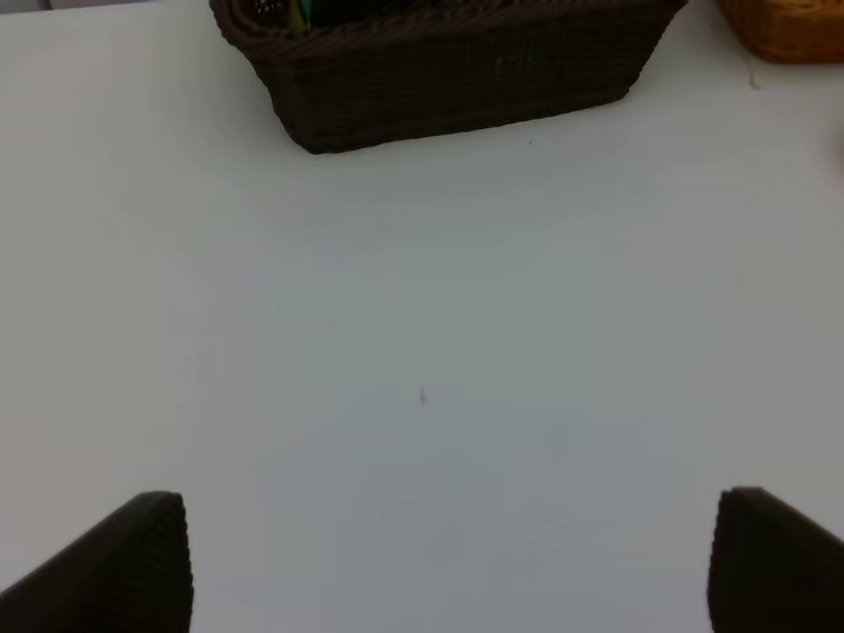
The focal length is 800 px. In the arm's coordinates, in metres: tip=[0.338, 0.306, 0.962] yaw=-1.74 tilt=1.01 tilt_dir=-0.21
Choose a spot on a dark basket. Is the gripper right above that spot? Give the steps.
Dark basket: pixel (449, 67)
Going straight down, the gripper lands: below the image
Error right in the image ~ 0.023 m
Error up in the image ~ 0.355 m
Image right, in the arm's axes = (cos(yaw), sin(yaw)) = (cos(-1.74), sin(-1.74)) = (-0.168, -0.986)
Image up, in the arm's axes = (-sin(yaw), cos(yaw)) = (0.986, -0.168)
Move = error right * image right + error up * image up = 0.023 * (-0.168, -0.986) + 0.355 * (0.986, -0.168) = (0.346, -0.082) m
New position = tip + move = (0.338, 0.306) + (0.346, -0.082) = (0.684, 0.224) m
Distance to move = sqrt(0.346**2 + (-0.082)**2) = 0.356 m
Lined up (within 0.02 m)? 0.356 >= 0.02, so no
